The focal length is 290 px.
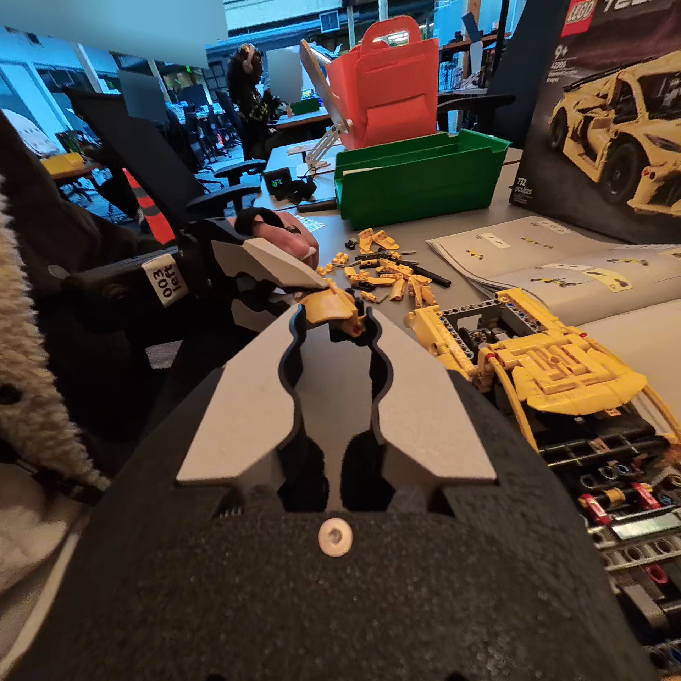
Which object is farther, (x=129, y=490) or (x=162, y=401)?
(x=162, y=401)

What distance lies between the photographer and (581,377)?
167 millimetres

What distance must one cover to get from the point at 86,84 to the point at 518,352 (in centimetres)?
769.9

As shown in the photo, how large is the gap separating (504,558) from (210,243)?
9.09 inches

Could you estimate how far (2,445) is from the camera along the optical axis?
0.178 meters

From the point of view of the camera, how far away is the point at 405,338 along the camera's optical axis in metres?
0.109

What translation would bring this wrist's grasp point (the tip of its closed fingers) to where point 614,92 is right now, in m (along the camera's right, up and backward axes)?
(0.336, 0.288, -0.198)

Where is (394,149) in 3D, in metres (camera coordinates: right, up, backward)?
(0.120, 0.426, -0.636)

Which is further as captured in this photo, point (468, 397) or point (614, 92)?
point (614, 92)

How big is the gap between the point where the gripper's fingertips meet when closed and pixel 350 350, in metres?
0.161

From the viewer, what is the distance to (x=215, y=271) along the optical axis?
0.226m

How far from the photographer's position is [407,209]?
0.530 metres

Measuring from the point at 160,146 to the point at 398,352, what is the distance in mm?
1418

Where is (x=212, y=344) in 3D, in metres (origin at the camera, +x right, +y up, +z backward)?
(-0.146, -0.004, -0.326)

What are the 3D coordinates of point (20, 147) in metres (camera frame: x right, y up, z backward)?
(-0.256, 0.155, -0.228)

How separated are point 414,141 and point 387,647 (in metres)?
0.774

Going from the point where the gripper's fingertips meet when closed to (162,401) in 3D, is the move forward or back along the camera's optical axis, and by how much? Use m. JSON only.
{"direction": "forward", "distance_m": 0.114}

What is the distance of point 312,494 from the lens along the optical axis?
205 mm

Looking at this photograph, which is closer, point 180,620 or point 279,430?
point 180,620

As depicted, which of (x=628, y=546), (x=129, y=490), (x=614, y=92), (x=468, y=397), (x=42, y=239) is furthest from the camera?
(x=614, y=92)

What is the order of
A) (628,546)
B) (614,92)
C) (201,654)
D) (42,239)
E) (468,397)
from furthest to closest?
(614,92), (42,239), (628,546), (468,397), (201,654)

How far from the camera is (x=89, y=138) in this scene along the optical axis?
3.044 metres

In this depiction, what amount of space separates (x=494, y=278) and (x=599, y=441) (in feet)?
0.739

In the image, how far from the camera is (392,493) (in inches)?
7.71

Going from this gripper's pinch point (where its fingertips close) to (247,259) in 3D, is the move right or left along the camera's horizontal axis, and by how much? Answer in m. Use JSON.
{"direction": "left", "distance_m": 0.060}

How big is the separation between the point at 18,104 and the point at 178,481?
6.907m

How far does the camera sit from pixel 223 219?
207mm
